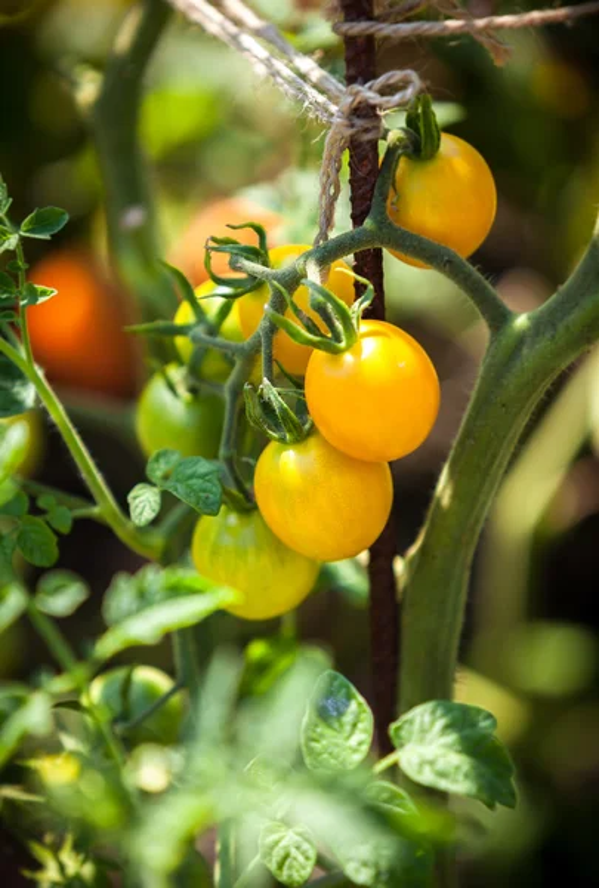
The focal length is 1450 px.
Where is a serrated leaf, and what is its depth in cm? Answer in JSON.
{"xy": [163, 620], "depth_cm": 28.4}
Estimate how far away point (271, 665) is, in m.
0.364
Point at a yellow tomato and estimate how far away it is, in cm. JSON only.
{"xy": [323, 498], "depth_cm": 27.1}
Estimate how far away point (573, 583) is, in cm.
54.3
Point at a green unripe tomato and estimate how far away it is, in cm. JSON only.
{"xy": [139, 699], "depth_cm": 36.3}
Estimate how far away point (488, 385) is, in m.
0.291
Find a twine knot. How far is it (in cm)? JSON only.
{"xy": [361, 128], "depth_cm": 27.3}
